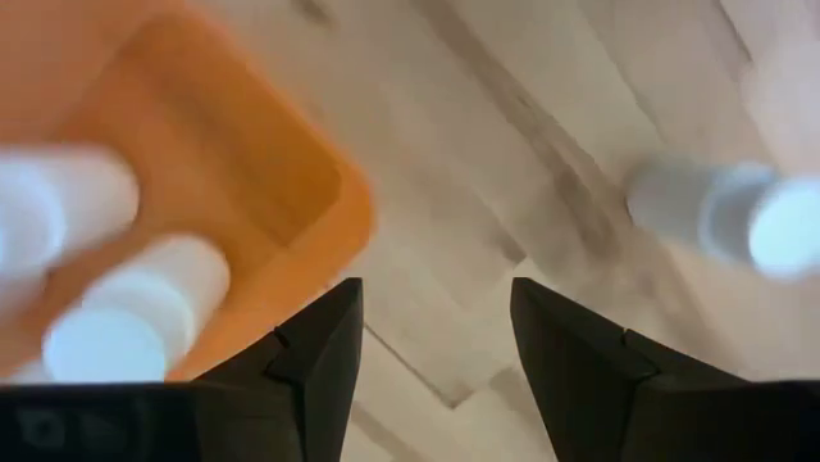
On screen, must the white bottle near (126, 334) move down or up to reach the orange basket near (126, 77)?
up
Should the white bottle go left or right, in this view, to end up in line with the gripper?
right
From the camera's perspective, does the orange basket near (126, 77) sit right or left of the hand?
left
